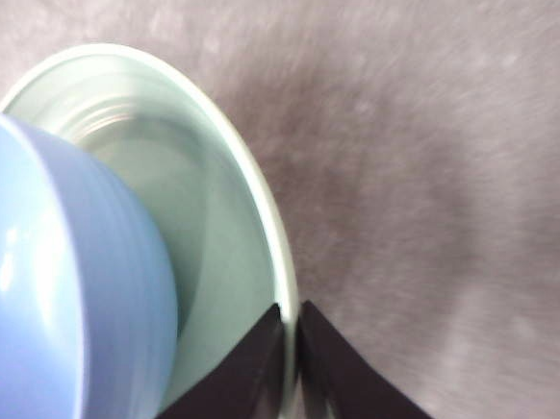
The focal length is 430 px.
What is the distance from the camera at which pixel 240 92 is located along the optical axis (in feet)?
0.890

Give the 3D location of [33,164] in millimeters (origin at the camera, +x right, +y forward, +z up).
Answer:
(-111, 200, 20)

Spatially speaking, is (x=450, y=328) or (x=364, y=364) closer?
(x=364, y=364)

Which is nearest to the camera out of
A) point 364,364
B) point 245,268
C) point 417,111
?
point 364,364

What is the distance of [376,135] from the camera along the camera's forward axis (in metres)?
0.218

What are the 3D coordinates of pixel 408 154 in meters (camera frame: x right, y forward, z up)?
(0.062, 0.208, 0.027)

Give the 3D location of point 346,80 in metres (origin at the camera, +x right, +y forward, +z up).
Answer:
(0.036, 0.235, 0.070)

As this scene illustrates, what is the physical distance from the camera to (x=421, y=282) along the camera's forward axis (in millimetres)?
191

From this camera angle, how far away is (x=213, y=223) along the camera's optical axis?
0.631 feet

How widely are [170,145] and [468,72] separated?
14.3 cm

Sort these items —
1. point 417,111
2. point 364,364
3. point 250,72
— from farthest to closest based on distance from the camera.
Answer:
point 250,72 > point 417,111 > point 364,364

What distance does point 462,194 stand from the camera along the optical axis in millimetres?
192

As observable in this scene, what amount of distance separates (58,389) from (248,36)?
225 millimetres

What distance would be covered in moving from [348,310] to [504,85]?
4.91 inches

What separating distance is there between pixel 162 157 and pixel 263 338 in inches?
5.12

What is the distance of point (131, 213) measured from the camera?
158 mm

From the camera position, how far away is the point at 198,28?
306 millimetres

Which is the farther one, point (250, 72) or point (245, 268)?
point (250, 72)

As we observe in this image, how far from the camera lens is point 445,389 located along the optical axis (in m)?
0.176

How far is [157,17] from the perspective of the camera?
1.089 feet

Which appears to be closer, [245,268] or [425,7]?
[245,268]

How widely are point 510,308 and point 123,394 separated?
0.477 feet

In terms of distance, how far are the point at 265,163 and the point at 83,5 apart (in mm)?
264
